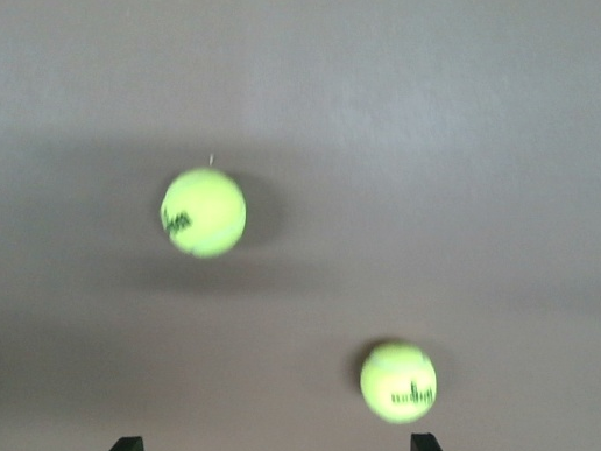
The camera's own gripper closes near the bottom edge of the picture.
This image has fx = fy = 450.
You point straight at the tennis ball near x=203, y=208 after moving 0.066 m left and 0.092 m up.
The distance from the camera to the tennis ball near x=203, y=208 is 0.339 m.
